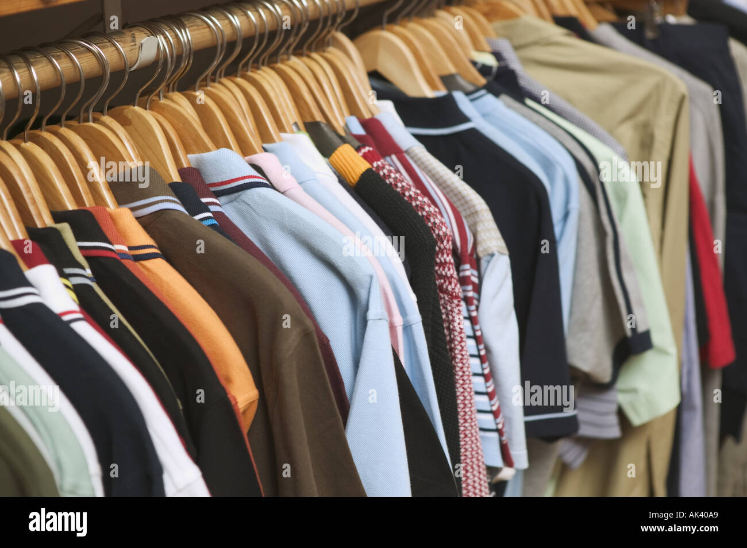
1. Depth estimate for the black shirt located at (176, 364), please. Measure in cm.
113.6 cm.
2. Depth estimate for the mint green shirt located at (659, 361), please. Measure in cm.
172.9 cm.
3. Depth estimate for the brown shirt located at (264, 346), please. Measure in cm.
119.0 cm.
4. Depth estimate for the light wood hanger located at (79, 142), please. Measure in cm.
125.7 cm.
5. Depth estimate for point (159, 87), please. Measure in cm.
138.5 cm.
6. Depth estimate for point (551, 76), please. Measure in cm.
190.0 cm.
